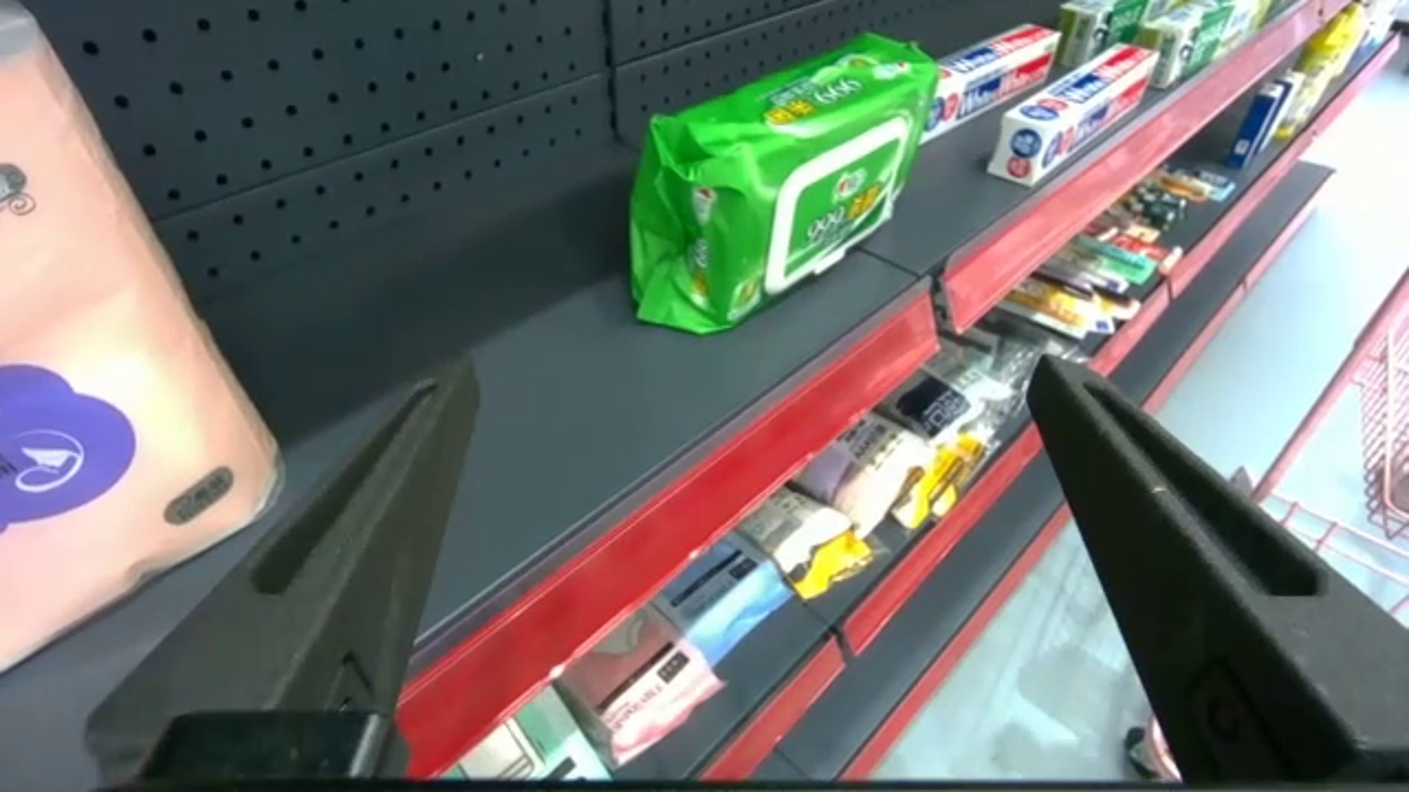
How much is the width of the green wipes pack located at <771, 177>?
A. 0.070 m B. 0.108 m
B.
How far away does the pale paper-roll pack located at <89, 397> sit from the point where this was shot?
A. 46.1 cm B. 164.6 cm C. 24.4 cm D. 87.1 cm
C.
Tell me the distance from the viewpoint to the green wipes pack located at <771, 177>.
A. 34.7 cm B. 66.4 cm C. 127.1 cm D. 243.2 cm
A.
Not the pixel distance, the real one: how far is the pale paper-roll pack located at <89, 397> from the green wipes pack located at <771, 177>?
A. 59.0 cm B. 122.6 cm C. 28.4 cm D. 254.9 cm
C.
